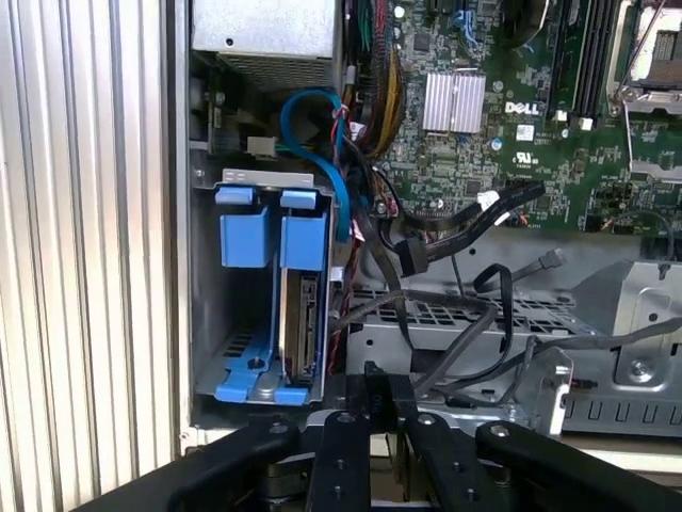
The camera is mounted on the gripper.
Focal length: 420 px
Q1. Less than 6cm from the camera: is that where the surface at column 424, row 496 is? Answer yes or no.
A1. No

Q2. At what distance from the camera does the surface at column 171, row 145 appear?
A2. 18.8cm

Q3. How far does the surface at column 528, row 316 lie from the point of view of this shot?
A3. 31.6cm

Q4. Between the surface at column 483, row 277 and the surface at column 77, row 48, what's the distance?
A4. 37.3cm

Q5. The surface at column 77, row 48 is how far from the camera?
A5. 33.9cm

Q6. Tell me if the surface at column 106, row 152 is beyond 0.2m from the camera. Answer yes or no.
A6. Yes

